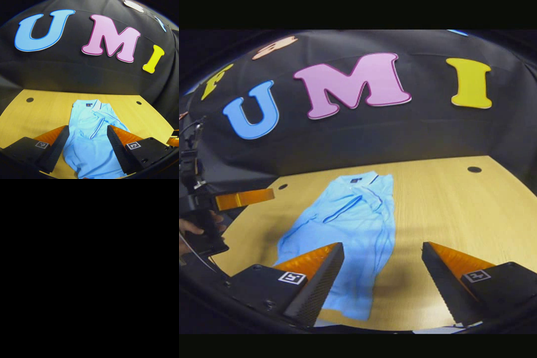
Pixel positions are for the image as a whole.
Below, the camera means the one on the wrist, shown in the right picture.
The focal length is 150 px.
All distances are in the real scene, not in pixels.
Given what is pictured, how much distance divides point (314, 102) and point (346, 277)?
63.0 centimetres

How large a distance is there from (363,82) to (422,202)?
0.49 meters

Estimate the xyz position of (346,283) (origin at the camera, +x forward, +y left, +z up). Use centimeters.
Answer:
(23.3, 3.5, -23.7)

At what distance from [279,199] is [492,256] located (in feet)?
2.71

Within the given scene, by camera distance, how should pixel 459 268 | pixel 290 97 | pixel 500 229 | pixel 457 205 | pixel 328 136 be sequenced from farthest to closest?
pixel 328 136 > pixel 290 97 > pixel 457 205 > pixel 500 229 > pixel 459 268

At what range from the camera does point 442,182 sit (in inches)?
18.16

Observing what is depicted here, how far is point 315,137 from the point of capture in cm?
62.7

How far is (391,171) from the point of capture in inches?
24.21

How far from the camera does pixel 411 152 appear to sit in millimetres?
632

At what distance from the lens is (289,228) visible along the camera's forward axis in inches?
17.48

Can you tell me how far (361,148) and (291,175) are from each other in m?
0.48

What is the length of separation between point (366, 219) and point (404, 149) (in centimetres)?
39.6

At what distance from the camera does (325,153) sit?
697 mm

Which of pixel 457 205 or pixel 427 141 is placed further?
pixel 427 141

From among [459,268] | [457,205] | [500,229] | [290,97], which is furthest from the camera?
[290,97]

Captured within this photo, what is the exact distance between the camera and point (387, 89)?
0.42 metres

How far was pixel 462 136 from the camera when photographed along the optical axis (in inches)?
19.86

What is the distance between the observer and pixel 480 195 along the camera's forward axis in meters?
0.35

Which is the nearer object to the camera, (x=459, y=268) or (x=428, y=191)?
(x=459, y=268)

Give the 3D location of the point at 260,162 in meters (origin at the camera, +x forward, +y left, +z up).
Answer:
(0.675, 0.538, 0.112)

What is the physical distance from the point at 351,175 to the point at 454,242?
1.679ft

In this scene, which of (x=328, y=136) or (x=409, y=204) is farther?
(x=328, y=136)

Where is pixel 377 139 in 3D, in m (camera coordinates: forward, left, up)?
(0.606, -0.077, 0.188)
